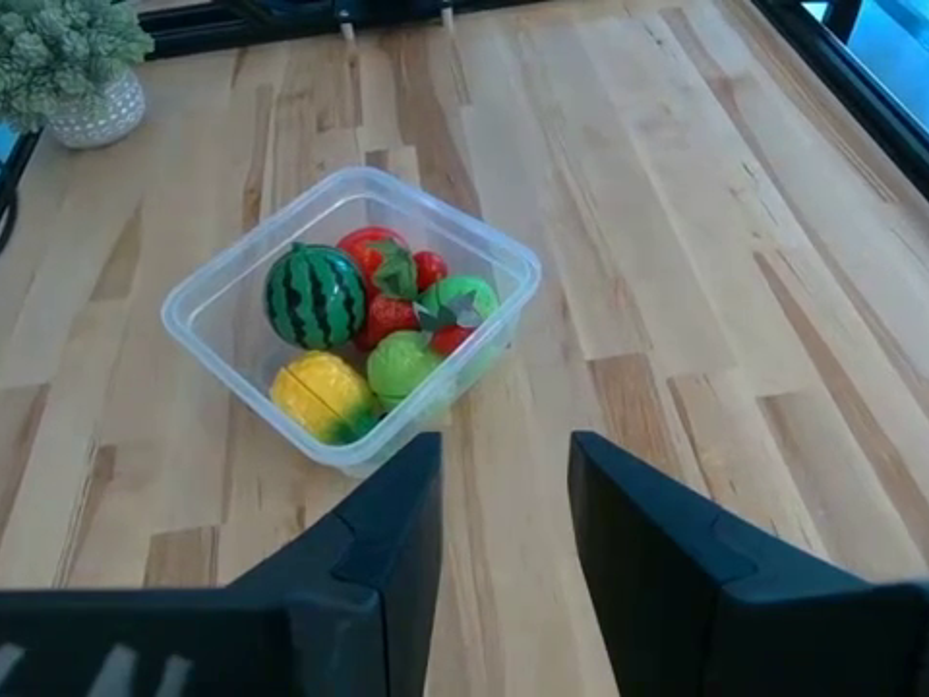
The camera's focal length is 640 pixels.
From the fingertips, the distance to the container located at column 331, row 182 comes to 36 centimetres.
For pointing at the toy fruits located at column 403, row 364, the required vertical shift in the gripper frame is down.
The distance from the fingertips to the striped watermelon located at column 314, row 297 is 28 centimetres.
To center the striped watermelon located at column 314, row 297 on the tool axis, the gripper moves 9 centimetres left and 5 centimetres down.
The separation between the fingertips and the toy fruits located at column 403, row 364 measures 25 centimetres.
